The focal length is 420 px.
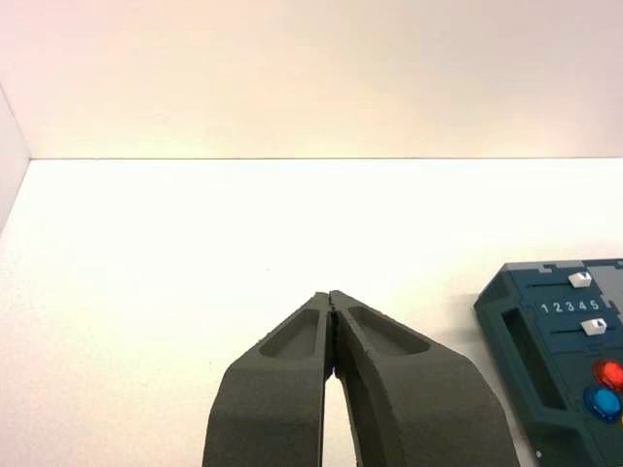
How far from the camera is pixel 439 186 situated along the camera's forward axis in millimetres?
680

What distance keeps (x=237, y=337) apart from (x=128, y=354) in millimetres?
116

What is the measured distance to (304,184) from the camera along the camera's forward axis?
2.124 feet

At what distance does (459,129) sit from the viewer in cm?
68.4

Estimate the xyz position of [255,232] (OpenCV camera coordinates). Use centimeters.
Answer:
(-7.7, -0.2, 57.6)

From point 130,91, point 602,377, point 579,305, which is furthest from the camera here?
point 130,91

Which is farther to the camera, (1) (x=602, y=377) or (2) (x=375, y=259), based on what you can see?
(2) (x=375, y=259)

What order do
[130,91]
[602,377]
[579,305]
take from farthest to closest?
[130,91]
[579,305]
[602,377]

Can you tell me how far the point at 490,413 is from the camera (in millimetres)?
71

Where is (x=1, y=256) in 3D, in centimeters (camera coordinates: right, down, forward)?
(-38.0, 2.8, 50.3)

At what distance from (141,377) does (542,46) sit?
66.8 centimetres

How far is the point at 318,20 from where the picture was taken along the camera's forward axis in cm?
52.3

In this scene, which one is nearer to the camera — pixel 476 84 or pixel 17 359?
pixel 17 359

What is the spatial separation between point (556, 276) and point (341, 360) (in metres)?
0.442

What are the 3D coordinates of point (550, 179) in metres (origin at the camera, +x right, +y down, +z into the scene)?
(0.408, -0.093, 0.726)

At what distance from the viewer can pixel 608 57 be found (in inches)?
24.63

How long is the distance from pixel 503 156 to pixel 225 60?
1.636 feet

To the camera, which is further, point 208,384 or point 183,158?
point 183,158

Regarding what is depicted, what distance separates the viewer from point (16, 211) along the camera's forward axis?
1.804 feet

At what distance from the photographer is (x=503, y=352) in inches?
16.33

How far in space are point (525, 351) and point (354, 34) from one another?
424mm

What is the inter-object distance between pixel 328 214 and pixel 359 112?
0.533 feet

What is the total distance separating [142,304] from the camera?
1.593ft
